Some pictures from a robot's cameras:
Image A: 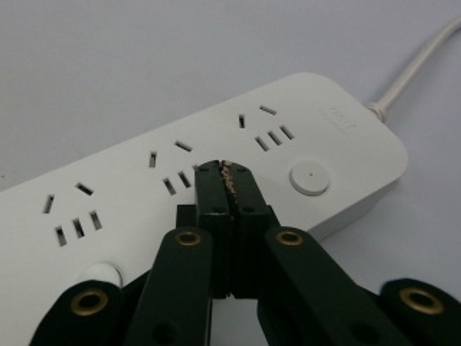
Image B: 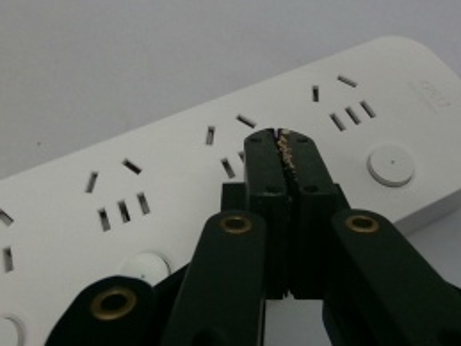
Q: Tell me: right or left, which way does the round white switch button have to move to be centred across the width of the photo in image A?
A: left
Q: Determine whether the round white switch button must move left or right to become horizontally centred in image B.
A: left
